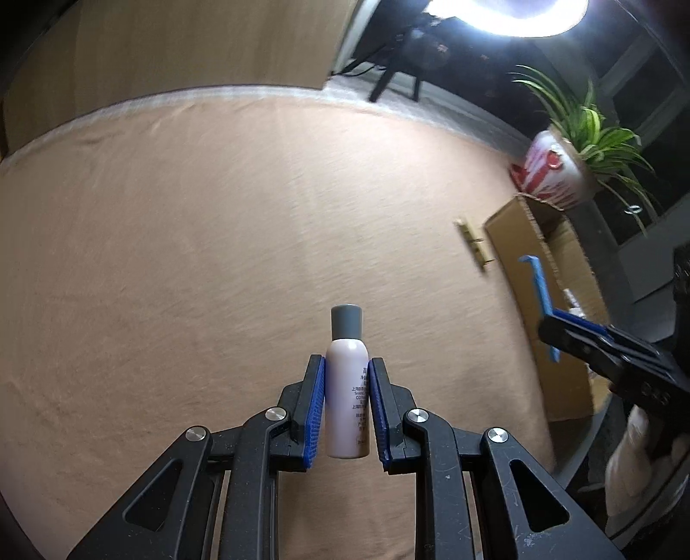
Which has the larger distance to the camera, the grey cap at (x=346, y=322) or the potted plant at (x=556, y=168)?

The potted plant is more distant.

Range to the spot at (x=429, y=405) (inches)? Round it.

7 inches or so.

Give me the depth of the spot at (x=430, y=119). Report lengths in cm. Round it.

It's roughly 41 centimetres from the lens.

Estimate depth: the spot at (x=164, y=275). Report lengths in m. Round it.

0.15 metres, roughly.

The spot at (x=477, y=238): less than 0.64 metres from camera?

yes

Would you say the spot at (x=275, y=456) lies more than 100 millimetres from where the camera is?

no

